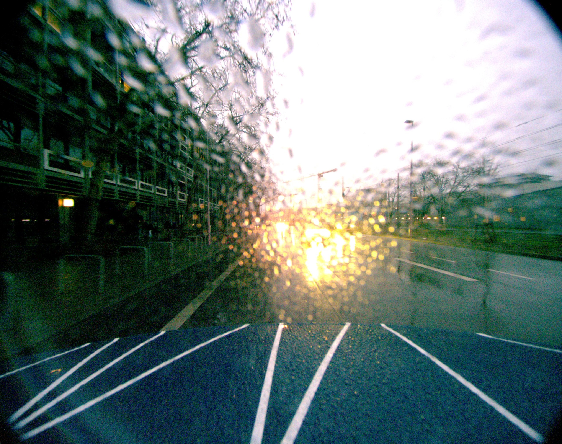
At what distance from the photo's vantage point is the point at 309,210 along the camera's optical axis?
6108cm

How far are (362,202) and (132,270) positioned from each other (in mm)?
77306

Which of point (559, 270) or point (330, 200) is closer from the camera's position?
point (559, 270)

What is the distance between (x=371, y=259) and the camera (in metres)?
8.15

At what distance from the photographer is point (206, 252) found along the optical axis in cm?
1134

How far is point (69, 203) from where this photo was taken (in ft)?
43.1

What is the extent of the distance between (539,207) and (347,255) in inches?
1750

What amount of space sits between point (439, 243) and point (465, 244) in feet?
3.64

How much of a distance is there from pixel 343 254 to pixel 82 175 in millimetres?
17039

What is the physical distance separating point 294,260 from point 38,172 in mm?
14393

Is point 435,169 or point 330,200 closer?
point 330,200

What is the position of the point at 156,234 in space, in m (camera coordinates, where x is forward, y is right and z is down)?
(21.68, -13.75, 1.16)

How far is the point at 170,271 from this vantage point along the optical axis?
6.94 metres

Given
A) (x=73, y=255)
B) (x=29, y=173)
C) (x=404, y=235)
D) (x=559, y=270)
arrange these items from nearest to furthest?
(x=559, y=270) < (x=73, y=255) < (x=29, y=173) < (x=404, y=235)

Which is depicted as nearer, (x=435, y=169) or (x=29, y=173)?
(x=29, y=173)

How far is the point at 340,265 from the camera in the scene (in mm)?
7212

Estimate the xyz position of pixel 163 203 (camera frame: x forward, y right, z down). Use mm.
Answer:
(24248, -14557, -2607)

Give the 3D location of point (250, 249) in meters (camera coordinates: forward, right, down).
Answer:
(12.39, -1.96, 1.59)

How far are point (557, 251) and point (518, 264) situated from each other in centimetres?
393

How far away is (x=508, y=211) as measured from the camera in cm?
3605

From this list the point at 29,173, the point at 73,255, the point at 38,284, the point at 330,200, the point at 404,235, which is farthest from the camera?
the point at 330,200

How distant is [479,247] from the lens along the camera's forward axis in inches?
374

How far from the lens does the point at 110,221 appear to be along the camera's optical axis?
20166 mm
